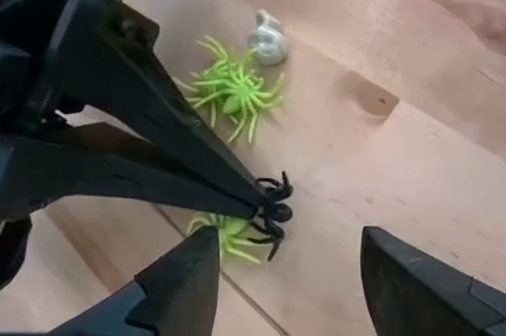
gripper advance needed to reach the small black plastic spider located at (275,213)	32 millimeters
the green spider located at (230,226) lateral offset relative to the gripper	21 millimeters left
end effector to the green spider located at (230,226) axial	38 millimeters
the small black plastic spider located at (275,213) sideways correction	5 millimeters left
